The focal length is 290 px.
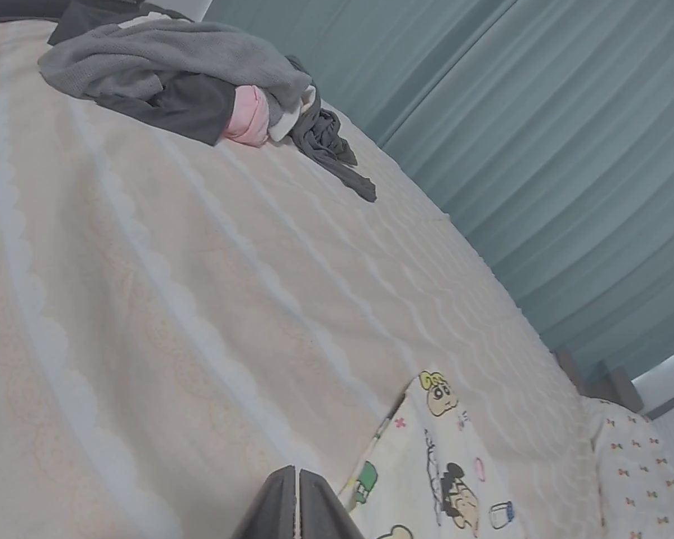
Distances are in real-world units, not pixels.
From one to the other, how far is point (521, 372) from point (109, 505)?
0.64 metres

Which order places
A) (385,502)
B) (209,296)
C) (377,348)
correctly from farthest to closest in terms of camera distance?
(377,348) > (209,296) > (385,502)

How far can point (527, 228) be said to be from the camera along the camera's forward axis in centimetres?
117.8

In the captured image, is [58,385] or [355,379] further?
[355,379]

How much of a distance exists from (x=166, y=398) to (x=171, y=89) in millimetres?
348

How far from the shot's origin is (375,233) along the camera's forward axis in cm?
41.5

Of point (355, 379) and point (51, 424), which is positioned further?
point (355, 379)

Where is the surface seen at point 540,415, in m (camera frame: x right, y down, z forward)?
(0.391, 0.251, 0.445)

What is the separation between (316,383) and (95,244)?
0.16 meters

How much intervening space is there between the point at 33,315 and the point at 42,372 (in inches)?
1.16

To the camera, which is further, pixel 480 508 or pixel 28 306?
pixel 480 508

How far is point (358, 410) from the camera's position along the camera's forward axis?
0.18 m

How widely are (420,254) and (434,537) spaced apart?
416mm

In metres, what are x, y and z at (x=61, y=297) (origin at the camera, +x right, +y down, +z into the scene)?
(-0.130, 0.008, 0.101)

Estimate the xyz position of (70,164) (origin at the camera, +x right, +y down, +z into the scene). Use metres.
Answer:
(-0.187, -0.087, 0.155)

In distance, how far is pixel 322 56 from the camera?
1.34 meters

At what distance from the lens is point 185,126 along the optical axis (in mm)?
282

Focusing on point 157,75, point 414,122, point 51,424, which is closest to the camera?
point 51,424

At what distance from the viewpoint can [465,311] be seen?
46.5 centimetres

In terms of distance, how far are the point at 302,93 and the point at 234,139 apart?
140mm

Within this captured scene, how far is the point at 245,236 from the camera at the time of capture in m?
0.23

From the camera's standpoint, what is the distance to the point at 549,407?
52.5cm

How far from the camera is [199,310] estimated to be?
0.15 m
